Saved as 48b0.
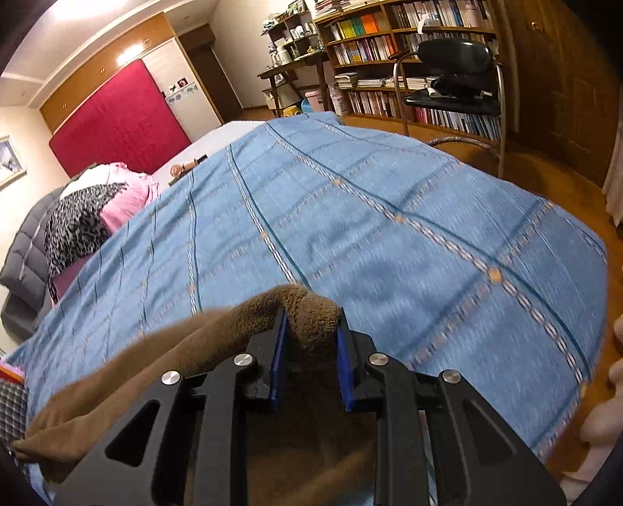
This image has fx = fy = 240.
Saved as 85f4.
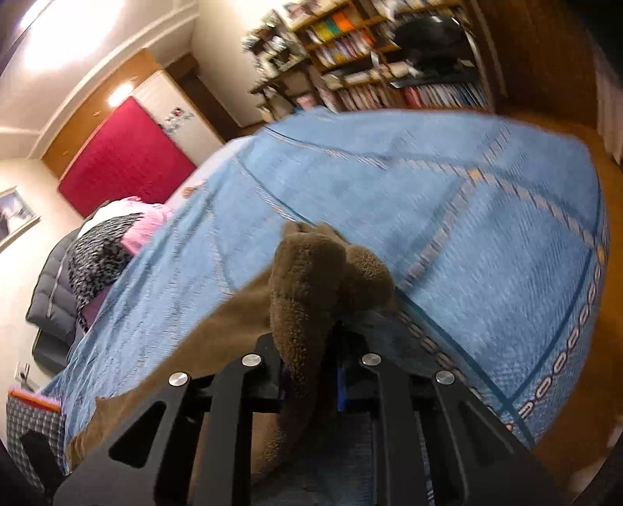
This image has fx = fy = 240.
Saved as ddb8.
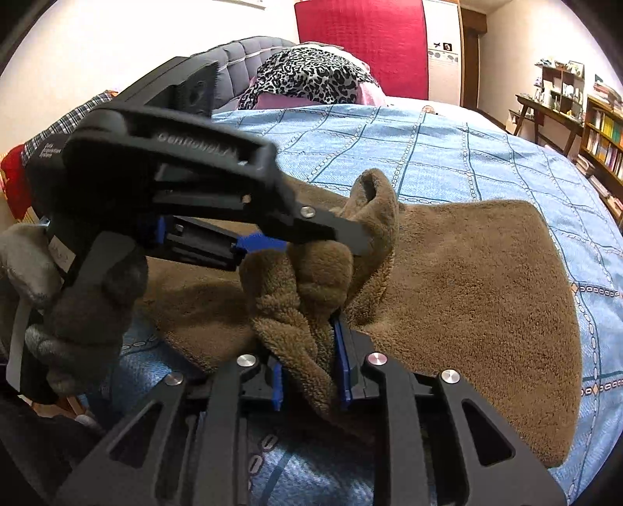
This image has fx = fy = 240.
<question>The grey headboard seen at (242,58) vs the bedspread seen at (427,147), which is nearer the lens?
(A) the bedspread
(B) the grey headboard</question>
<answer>(A) the bedspread</answer>
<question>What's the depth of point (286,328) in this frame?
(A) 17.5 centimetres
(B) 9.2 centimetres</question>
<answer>(B) 9.2 centimetres</answer>
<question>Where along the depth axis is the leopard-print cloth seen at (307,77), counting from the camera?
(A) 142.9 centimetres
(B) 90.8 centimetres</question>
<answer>(B) 90.8 centimetres</answer>
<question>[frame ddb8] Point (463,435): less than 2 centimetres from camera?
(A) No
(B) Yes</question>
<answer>(A) No</answer>
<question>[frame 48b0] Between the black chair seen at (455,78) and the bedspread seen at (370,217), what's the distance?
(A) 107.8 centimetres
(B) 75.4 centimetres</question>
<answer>(A) 107.8 centimetres</answer>
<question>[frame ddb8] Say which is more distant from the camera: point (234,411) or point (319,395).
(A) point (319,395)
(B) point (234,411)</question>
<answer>(A) point (319,395)</answer>
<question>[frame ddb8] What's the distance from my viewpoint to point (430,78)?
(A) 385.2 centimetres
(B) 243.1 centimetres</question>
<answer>(B) 243.1 centimetres</answer>
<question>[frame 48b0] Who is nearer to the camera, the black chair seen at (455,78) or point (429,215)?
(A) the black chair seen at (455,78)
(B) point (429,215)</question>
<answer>(B) point (429,215)</answer>
